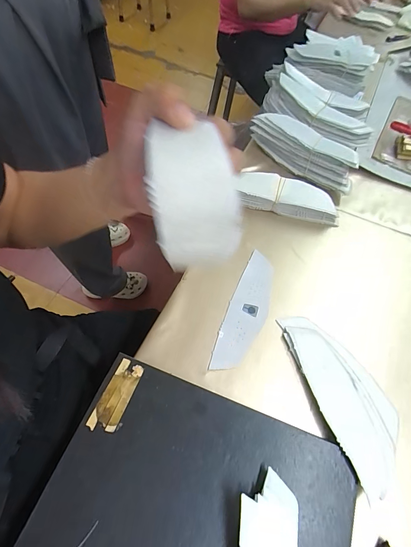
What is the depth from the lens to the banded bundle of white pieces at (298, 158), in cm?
59.7
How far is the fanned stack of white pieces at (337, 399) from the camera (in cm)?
39.2
